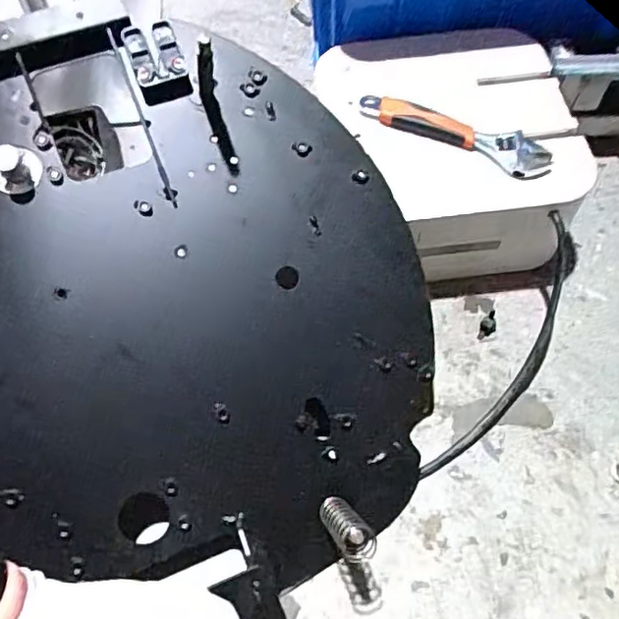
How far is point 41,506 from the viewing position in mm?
471

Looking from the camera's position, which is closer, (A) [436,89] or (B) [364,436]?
(B) [364,436]

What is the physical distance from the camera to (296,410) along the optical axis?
1.698ft

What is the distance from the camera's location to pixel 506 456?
0.552 m

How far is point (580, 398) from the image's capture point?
57.8 cm

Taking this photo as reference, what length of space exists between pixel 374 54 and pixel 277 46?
0.839 ft

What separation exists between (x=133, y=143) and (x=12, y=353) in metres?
0.346

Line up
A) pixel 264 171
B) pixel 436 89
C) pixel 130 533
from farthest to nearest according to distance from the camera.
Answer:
pixel 436 89
pixel 264 171
pixel 130 533

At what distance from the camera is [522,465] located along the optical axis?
1.798ft

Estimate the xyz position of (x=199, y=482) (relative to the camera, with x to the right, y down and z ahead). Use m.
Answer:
(-0.088, 0.139, 0.494)

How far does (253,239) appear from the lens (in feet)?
1.723

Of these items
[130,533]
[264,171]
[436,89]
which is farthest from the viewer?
[436,89]

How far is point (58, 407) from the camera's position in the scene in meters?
0.481

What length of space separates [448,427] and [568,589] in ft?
0.516

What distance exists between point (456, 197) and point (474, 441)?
0.720 ft

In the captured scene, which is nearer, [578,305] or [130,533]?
[130,533]

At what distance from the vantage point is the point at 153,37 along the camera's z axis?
517mm

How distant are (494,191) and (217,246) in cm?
25.2

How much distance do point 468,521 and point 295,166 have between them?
1.109ft

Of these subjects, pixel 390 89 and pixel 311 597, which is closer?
pixel 311 597

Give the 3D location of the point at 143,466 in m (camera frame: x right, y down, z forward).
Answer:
(-0.131, 0.124, 0.488)

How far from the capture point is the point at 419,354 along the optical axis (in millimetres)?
532

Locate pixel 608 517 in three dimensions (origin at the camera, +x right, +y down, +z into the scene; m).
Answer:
(0.253, 0.176, 0.523)
